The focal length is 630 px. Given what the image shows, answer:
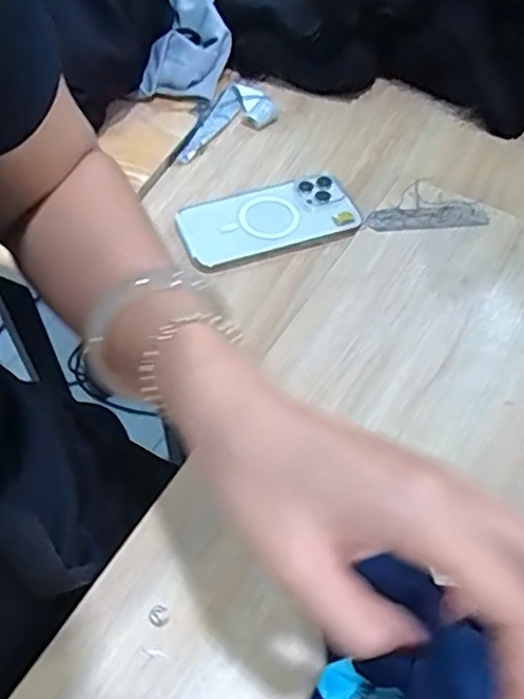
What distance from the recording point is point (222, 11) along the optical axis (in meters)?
0.72

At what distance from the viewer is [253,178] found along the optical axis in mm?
651

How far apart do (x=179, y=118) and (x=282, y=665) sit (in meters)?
0.55

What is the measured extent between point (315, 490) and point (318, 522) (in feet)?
0.03

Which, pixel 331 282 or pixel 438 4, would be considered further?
pixel 438 4

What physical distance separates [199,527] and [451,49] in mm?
542

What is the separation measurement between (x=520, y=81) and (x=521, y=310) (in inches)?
11.16

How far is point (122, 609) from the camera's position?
1.158 ft

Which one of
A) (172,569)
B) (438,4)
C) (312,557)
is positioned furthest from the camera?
(438,4)

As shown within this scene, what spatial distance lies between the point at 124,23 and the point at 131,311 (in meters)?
0.46

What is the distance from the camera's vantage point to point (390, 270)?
0.52 meters

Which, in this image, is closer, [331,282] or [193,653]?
[193,653]

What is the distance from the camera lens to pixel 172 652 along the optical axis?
0.34m

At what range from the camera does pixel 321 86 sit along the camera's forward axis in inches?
28.62

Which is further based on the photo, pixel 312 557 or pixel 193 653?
pixel 193 653

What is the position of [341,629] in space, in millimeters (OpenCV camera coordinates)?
(25, 91, 200)

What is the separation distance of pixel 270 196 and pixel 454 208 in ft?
0.54

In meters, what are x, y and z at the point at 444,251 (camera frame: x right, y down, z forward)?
(0.148, -0.079, 0.542)

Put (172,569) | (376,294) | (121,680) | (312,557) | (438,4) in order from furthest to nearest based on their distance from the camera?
(438,4)
(376,294)
(172,569)
(121,680)
(312,557)

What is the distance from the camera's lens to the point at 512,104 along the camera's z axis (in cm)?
66.5

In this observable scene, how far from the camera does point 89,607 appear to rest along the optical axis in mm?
352

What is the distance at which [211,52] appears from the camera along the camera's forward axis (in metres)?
0.69

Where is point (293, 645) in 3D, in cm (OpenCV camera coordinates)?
(1.7, 16.7, 34.7)
